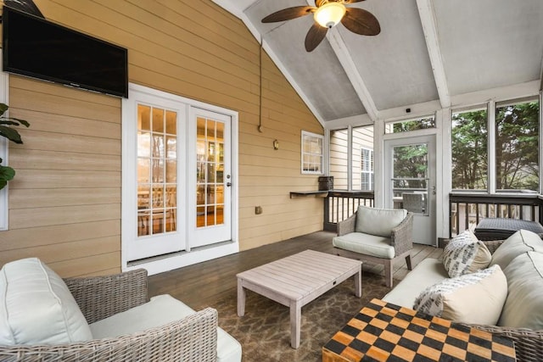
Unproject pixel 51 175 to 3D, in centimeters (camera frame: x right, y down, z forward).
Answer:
(-215, -6, 256)

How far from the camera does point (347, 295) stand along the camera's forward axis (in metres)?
2.65

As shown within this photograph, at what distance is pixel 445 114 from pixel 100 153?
521 centimetres

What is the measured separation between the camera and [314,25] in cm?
285

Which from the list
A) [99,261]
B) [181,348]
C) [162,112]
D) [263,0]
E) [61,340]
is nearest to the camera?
[61,340]

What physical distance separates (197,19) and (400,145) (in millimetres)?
4089

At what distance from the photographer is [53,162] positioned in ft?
8.45

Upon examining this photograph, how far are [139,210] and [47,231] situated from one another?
886mm

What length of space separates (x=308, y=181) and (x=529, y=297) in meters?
4.64

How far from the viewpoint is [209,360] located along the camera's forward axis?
114cm

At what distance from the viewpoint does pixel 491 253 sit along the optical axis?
2.14 metres

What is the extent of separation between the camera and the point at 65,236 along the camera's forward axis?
2.65 metres

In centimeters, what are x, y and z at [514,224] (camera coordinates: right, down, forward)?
(286, 51, 308)

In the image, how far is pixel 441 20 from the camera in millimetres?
3502

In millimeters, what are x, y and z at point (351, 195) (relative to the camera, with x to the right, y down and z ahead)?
(1717, 309, 5609)

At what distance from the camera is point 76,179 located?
2711 mm

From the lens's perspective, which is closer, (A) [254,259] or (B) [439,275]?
(B) [439,275]

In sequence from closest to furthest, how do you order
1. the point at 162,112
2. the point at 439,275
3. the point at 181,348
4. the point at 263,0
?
the point at 181,348 < the point at 439,275 < the point at 162,112 < the point at 263,0

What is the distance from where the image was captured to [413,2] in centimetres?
345

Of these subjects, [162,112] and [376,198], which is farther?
[376,198]

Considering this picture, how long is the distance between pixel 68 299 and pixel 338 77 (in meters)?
5.11

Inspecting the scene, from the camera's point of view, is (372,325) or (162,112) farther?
(162,112)

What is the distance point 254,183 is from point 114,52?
2638mm
